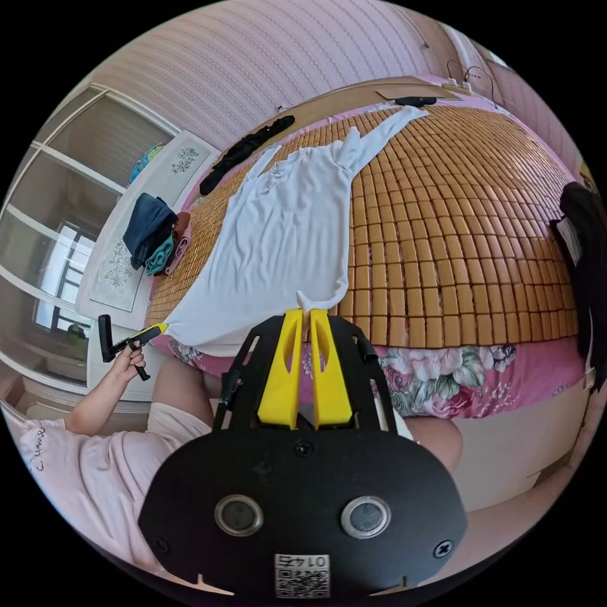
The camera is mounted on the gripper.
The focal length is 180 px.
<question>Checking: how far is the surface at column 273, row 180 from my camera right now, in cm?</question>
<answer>roughly 44.4 cm</answer>
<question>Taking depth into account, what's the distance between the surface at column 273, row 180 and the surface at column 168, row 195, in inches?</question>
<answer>roughly 46.3 in</answer>
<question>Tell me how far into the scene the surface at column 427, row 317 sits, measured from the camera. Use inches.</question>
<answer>roughly 7.4 in</answer>
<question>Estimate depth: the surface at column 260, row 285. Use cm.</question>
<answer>roughly 33.5 cm</answer>
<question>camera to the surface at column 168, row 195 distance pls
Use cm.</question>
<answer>roughly 94.7 cm</answer>
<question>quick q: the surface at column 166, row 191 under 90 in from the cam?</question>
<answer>yes</answer>
